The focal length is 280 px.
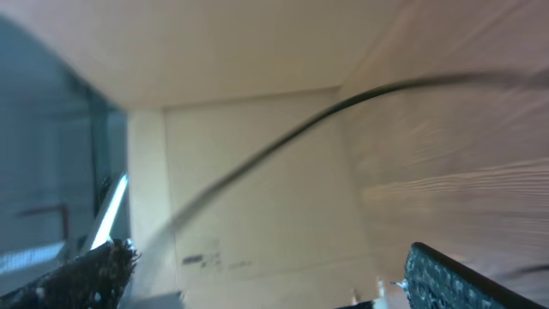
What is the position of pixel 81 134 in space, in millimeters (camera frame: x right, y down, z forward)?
(-1759, -173, 2544)

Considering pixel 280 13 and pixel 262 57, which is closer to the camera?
pixel 280 13

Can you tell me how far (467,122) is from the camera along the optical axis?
1.587 feet

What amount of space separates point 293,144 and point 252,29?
49.7cm

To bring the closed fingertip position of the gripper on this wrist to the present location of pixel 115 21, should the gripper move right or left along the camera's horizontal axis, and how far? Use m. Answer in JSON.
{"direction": "left", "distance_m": 0.299}

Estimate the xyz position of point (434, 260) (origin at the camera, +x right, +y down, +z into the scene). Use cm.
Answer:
(4.7, 3.1, 8.0)

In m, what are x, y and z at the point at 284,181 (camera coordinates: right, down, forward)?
(0.044, 0.102, 1.002)

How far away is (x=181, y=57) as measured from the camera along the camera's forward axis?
680 millimetres

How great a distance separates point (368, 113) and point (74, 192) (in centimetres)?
267.7

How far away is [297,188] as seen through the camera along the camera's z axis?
1003 mm

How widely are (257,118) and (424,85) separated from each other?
0.581 m

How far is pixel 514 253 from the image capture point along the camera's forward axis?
43.4cm

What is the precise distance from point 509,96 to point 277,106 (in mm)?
722

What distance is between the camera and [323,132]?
1052mm

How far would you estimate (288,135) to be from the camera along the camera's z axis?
1.031 meters

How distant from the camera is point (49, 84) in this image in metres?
2.533

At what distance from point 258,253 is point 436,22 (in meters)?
0.812

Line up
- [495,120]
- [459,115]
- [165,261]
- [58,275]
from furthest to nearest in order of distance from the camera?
[165,261] > [459,115] > [495,120] > [58,275]

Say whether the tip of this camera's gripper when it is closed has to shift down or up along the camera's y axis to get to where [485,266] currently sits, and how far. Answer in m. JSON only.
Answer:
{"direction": "down", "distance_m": 0.168}

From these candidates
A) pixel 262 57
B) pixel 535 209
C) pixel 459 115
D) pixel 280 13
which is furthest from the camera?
pixel 262 57

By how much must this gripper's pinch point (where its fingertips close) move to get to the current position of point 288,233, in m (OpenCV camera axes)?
(0.058, 0.247, 0.878)

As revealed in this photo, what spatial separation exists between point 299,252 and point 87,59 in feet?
2.738

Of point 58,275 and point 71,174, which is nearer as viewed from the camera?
point 58,275

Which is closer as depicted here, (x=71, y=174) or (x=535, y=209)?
(x=535, y=209)

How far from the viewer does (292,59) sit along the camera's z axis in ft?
2.541

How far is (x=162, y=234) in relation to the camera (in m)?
0.926

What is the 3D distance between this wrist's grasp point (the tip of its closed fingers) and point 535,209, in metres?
0.480
